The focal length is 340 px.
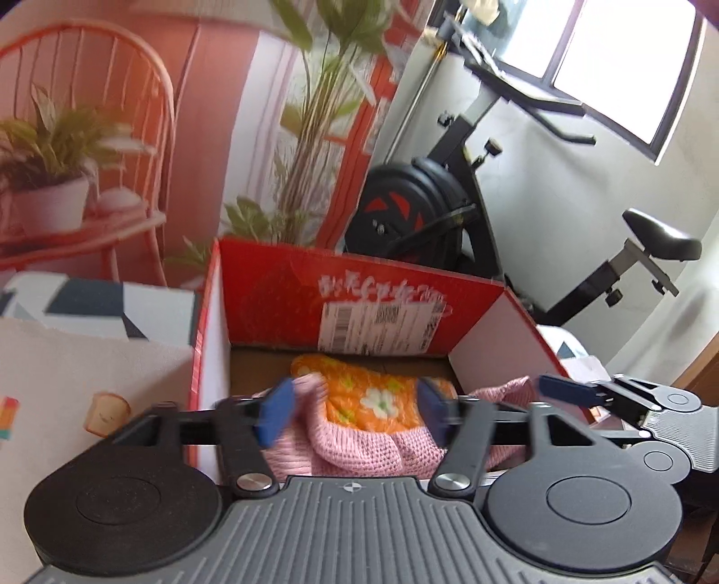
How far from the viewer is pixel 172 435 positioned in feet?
0.24

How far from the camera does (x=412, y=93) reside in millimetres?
1121

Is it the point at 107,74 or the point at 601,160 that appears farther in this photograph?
the point at 601,160

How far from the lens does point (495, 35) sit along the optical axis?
0.98m

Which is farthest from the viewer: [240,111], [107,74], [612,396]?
[240,111]

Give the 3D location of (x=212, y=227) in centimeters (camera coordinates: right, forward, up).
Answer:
(-28.2, 62.1, 15.3)

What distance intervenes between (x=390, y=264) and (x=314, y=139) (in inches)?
18.47

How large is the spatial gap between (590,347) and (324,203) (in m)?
1.02

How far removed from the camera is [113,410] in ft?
0.75

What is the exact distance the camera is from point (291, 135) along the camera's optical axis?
1.953ft

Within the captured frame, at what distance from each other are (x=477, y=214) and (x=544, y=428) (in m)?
0.93

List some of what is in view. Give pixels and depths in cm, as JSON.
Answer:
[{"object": "open red cardboard box", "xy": [373, 292], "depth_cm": 31.3}, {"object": "orange flowered cloth", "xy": [373, 395], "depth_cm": 30.4}, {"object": "pink knitted cloth", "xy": [360, 449], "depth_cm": 19.3}, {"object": "patterned white cloth", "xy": [68, 373], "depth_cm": 23.0}, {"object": "black exercise bike", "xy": [450, 202], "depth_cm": 93.8}]

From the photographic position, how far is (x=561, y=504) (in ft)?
0.15

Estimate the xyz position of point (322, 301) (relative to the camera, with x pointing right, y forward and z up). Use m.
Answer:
(-0.027, 0.305, 0.002)

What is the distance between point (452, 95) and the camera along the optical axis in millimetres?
1059

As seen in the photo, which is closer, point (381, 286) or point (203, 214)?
point (381, 286)

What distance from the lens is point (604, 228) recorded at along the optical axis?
836 millimetres

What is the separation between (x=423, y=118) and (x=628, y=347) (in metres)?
1.14
